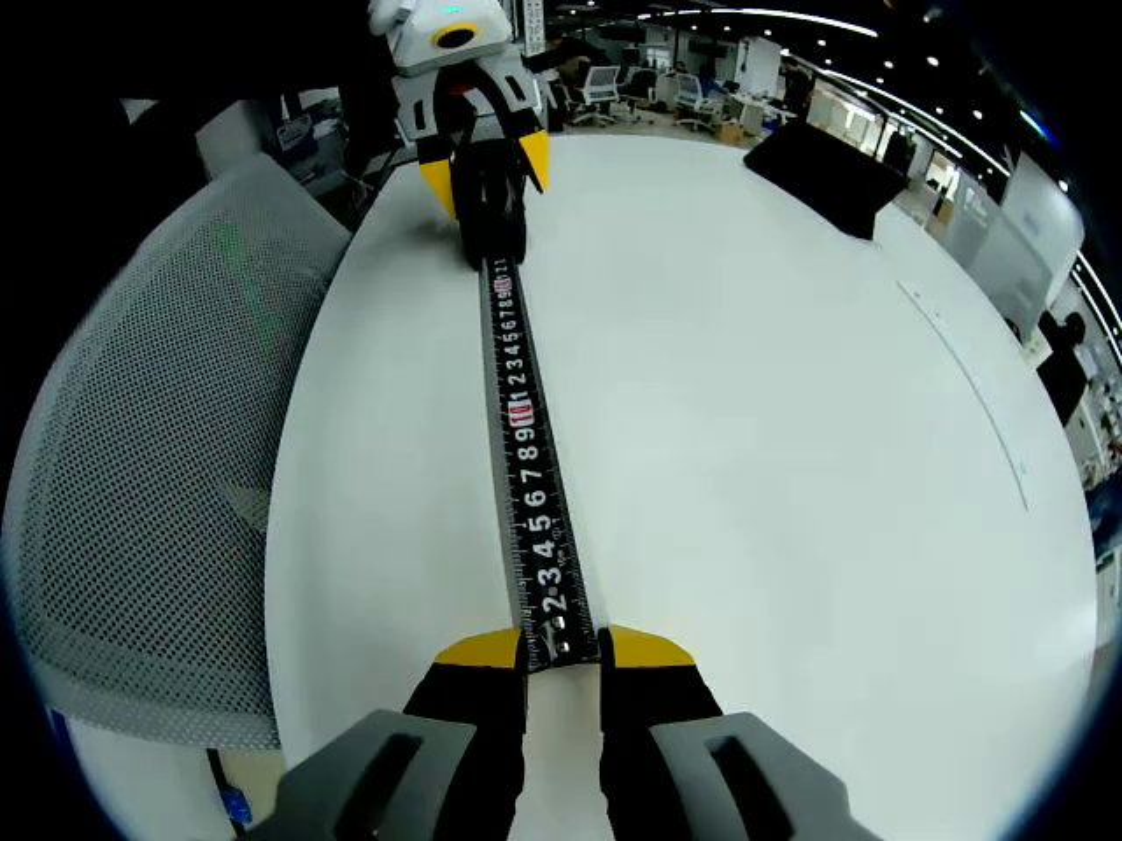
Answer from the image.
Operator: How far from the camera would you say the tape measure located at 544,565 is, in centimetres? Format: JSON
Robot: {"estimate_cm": 13.1}
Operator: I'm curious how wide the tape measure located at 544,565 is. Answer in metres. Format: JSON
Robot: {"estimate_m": 0.027}
